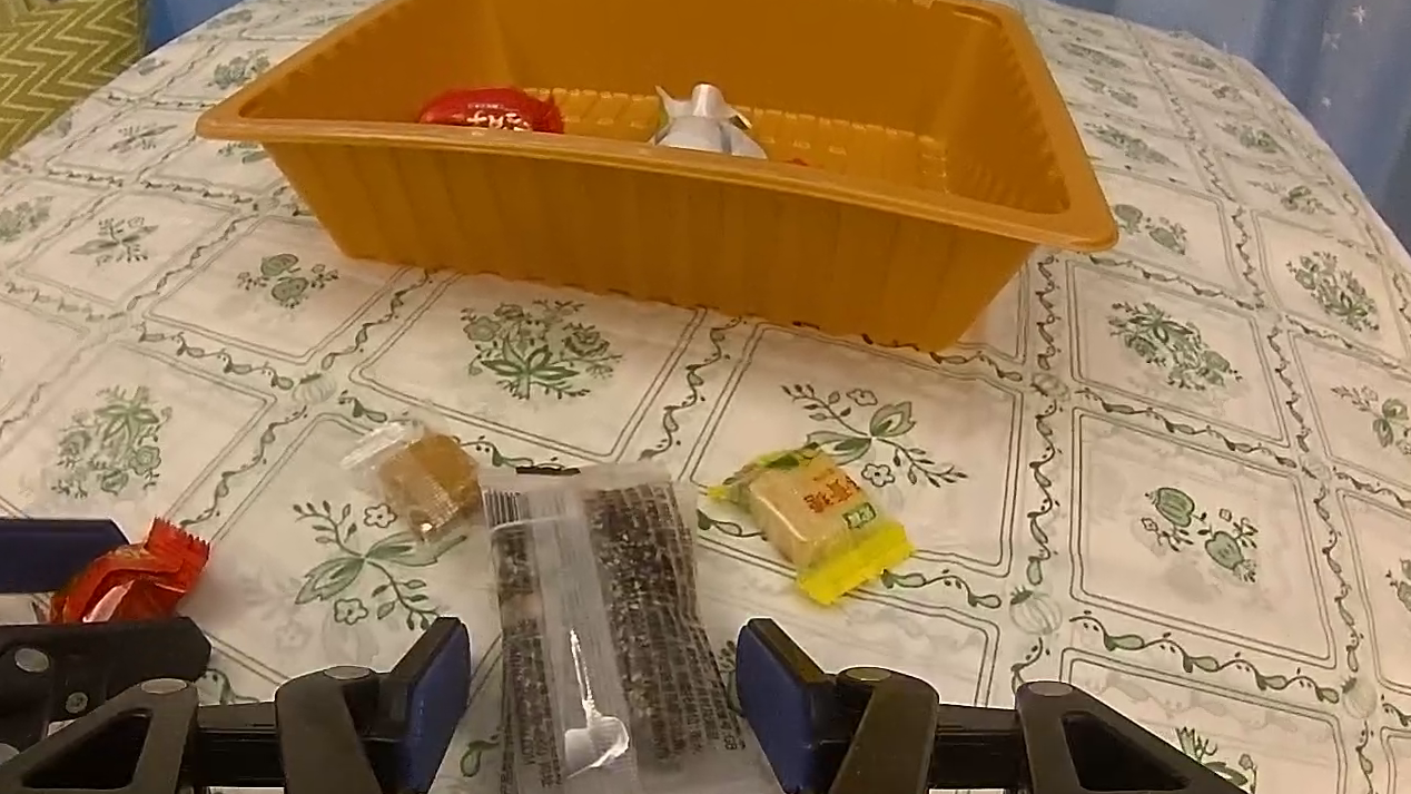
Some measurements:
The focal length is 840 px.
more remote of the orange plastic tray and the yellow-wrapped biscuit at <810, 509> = orange plastic tray
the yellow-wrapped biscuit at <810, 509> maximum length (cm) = 3.8
